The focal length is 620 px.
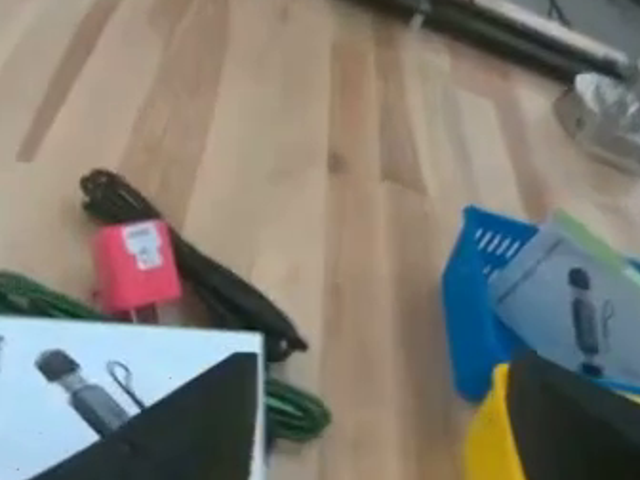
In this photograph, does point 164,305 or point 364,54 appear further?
point 364,54

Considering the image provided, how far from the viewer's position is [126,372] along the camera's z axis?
0.24 metres

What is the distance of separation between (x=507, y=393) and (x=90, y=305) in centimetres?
24.9

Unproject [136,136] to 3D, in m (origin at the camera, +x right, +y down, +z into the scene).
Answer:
(-0.117, -0.066, 0.400)

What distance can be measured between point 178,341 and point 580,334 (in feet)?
0.81

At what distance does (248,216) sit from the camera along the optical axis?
1.284 ft

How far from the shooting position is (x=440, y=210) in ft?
1.56

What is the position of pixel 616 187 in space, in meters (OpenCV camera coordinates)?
(0.294, -0.052, 0.613)

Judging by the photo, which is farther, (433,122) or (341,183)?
(433,122)

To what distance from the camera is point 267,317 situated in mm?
310

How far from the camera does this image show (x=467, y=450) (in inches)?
12.83

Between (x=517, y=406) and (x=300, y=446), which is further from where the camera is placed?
(x=300, y=446)

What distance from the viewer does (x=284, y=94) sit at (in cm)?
49.7

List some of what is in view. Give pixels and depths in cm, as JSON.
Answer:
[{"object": "small blue tray", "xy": [477, 294], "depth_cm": 34.2}]

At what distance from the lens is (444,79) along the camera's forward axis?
0.62m

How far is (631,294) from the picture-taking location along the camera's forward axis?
0.34 meters

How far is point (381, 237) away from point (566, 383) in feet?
1.11

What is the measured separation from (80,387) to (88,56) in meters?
0.28
